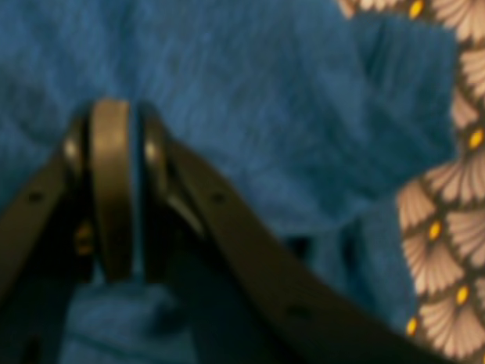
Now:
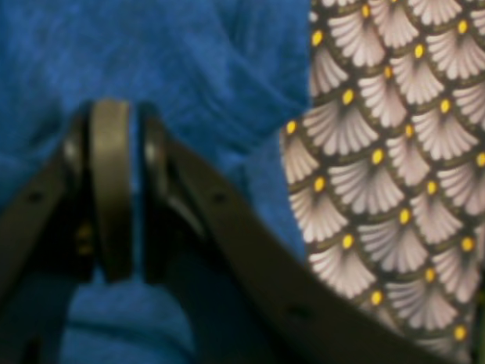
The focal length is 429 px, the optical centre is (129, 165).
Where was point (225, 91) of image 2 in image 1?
[360, 132]
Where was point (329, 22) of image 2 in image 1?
[462, 57]
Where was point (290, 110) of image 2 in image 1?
[435, 157]
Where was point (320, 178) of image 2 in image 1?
[436, 224]
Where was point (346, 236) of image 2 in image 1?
[462, 290]
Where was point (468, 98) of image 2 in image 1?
out of view
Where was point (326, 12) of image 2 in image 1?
[460, 46]
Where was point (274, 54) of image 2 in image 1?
[413, 94]
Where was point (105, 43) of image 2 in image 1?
[234, 74]
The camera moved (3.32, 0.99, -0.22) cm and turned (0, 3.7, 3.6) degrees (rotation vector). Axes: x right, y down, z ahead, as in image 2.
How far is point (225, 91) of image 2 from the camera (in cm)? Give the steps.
Same point in image 1: (360, 132)
Lens distortion: small
Corrected for the turn = (360, 132) rotated by (0, -3.7, -3.6) degrees = (323, 120)
Disparity in x = 323 − 225 = 98 px
Pixels from centre = 323 − 129 = 194 px
Depth = (focal length × move right − pixels from centre × move ahead) ÷ disparity = (429 × 3.32 − 194 × (-0.22)) ÷ 98 = (1424.28 − (-42.68)) ÷ 98 = 1466.96 ÷ 98 = 15.0 cm
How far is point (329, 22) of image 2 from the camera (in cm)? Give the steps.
Same point in image 1: (462, 57)
Lens distortion: small
Corrected for the turn = (462, 57) rotated by (0, -3.7, -3.6) degrees = (413, 43)
Disparity in x = 413 − 329 = 84 px
Pixels from centre = 413 − 129 = 284 px
Depth = (focal length × move right − pixels from centre × move ahead) ÷ disparity = (429 × 3.32 − 284 × (-0.22)) ÷ 84 = (1424.28 − (-62.48)) ÷ 84 = 1486.76 ÷ 84 = 17.7 cm
